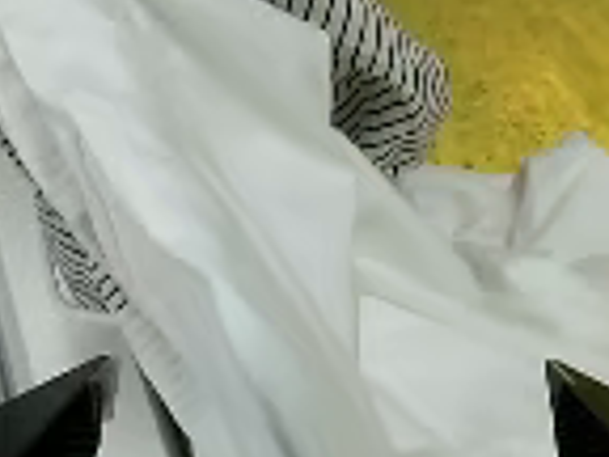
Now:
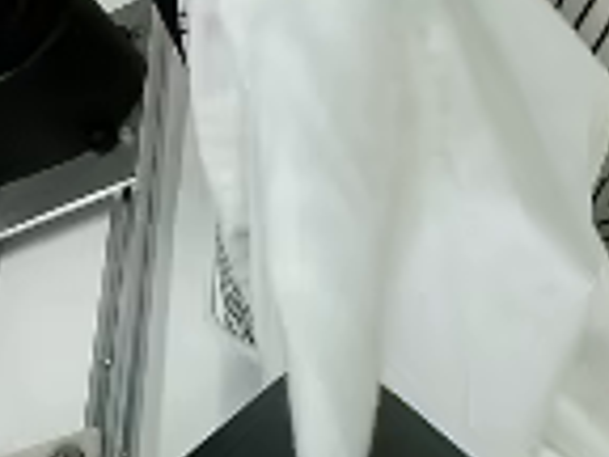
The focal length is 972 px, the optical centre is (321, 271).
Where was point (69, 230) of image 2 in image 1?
out of view
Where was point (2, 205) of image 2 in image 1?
out of view
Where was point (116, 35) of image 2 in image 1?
out of view
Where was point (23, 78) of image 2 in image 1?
out of view
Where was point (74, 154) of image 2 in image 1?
out of view
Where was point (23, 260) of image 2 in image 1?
out of view
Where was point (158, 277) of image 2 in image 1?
out of view
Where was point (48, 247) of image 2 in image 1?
out of view
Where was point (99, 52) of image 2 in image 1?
out of view
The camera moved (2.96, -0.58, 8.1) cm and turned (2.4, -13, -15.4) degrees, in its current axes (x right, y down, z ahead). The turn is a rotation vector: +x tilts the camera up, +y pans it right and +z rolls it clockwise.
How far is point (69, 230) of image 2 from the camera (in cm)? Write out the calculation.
Match in image 1: out of view, so can't triangulate
Estimated depth ≈ 57.8 cm
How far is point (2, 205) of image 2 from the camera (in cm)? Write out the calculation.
Match in image 1: out of view, so can't triangulate
Estimated depth ≈ 59.1 cm
